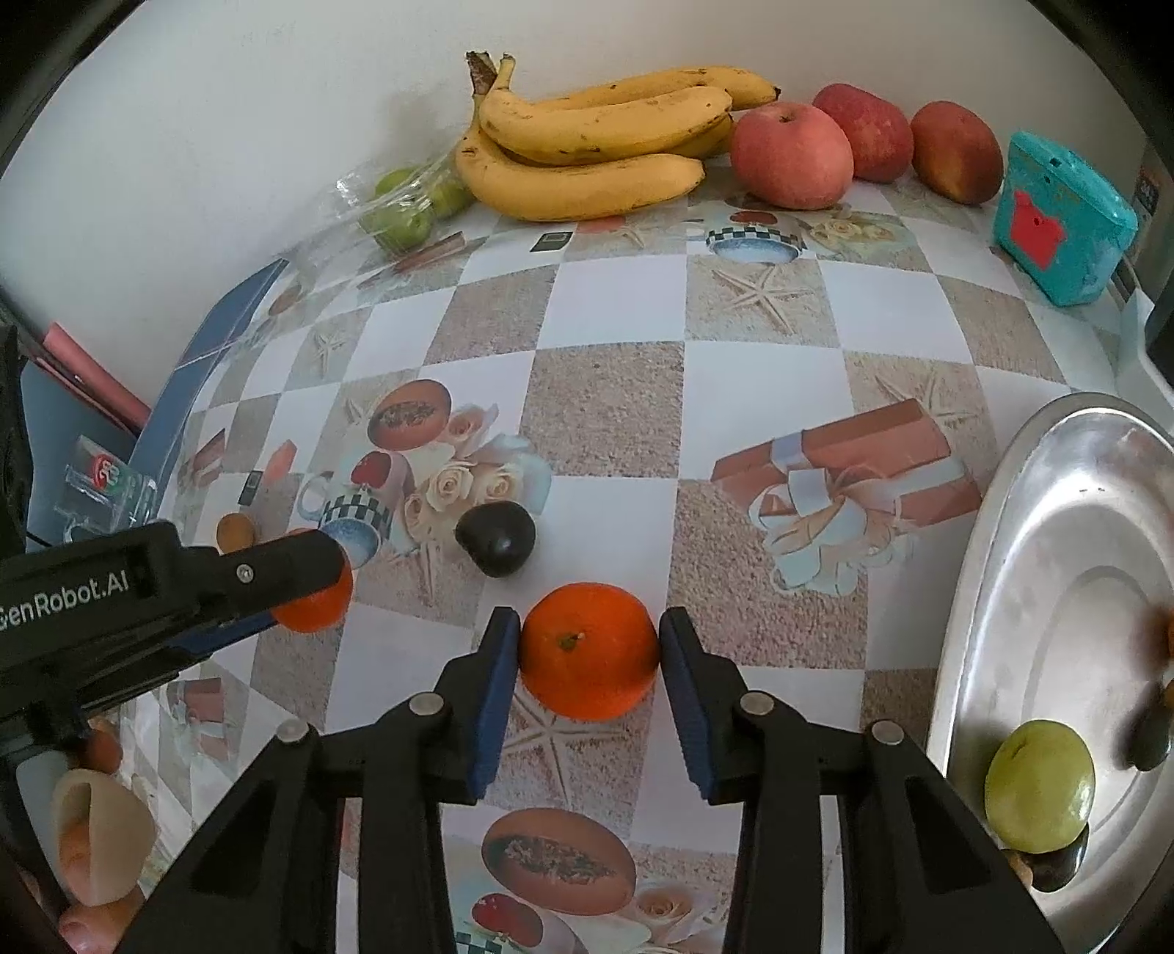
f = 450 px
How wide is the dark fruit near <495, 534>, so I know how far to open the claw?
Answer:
About 25mm
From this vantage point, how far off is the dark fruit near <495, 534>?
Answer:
About 147mm
